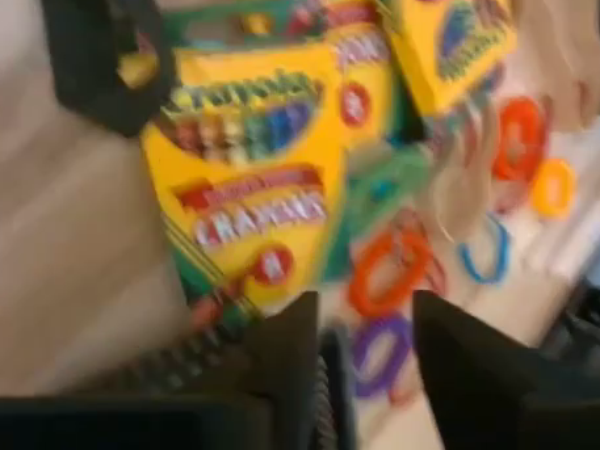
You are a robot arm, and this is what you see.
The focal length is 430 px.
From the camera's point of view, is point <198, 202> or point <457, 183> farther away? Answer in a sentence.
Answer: In terms of distance to the camera, between point <457, 183> and point <198, 202> the larger belongs to point <457, 183>.
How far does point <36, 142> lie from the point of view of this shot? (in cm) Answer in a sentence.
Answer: Seen from the camera, point <36, 142> lies at a depth of 13.4 cm.
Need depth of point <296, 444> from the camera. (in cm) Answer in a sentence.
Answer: Point <296, 444> lies at roughly 8.0 cm from the camera.
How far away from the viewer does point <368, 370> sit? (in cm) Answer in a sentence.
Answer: Seen from the camera, point <368, 370> lies at a depth of 24.7 cm.
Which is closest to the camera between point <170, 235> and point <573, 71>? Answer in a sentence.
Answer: In the comparison between point <170, 235> and point <573, 71>, the closer to the camera is point <170, 235>.
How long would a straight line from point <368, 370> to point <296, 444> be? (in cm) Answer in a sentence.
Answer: The Euclidean distance from point <368, 370> to point <296, 444> measures 17.7 cm.
